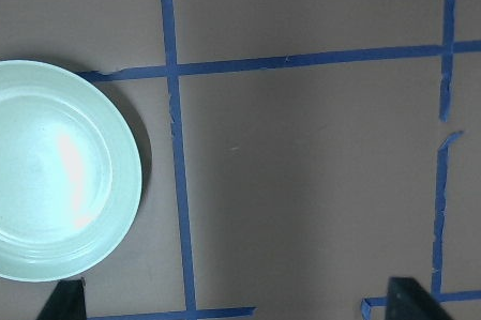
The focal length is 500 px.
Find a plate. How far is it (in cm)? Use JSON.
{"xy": [29, 170], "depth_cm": 45.0}
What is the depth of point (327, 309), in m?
0.490
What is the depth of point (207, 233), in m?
0.470
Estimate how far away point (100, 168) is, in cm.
44.8
